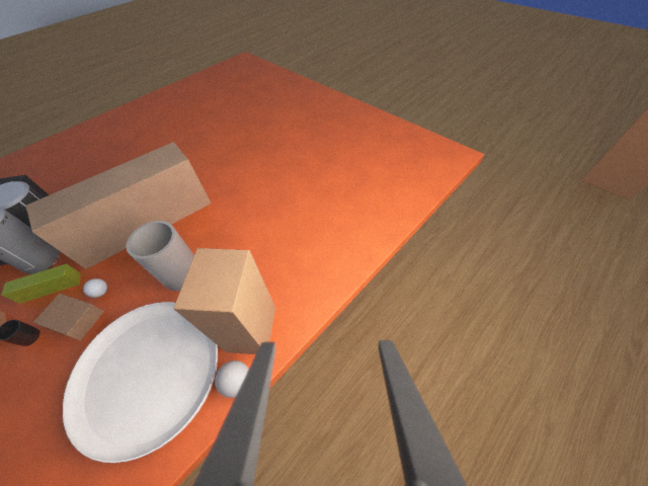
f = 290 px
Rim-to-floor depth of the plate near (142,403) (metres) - 0.016 m
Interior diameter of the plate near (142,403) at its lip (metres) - 0.207 m
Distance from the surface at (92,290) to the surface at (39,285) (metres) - 0.095 m
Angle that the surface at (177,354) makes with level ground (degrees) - 0 deg
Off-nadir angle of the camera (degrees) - 35 deg
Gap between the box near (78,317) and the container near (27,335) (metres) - 0.011 m
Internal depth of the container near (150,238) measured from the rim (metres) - 0.106 m
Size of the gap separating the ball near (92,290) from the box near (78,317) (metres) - 0.012 m
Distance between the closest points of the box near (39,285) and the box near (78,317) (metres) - 0.030 m
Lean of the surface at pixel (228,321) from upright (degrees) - 0 deg
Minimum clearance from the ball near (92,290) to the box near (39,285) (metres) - 0.035 m
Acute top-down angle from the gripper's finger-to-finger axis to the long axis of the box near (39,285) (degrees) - 21 deg
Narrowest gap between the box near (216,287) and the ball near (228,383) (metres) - 0.016 m
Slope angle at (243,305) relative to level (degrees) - 90 deg
